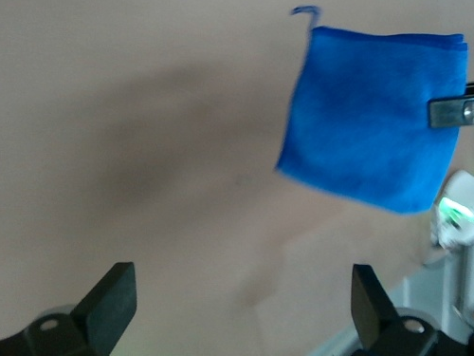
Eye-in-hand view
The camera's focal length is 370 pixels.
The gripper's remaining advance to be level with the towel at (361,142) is 158 millimeters.
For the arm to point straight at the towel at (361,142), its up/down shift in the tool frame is 53 millimeters up.
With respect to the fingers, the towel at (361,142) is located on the right.
